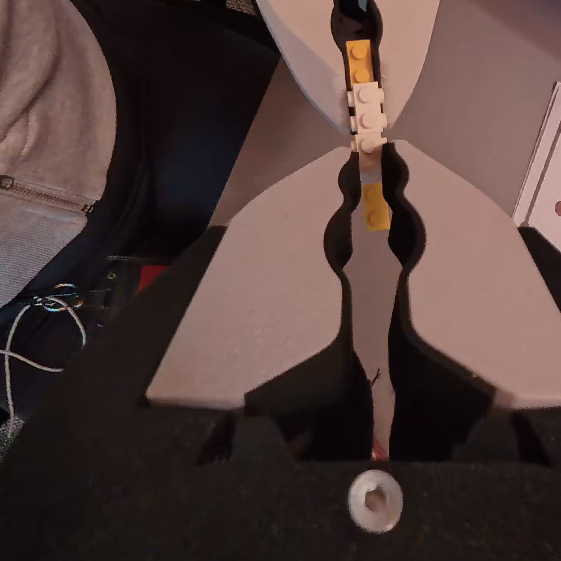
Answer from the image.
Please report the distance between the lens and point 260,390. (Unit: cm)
The camera is 7.1 cm from point 260,390.
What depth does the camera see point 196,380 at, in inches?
I'd say 2.9 in.
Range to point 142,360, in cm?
Its depth is about 7.8 cm.
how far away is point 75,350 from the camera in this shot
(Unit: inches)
16.4 in.
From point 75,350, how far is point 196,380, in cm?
Around 37.0 cm.
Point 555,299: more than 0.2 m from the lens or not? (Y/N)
N
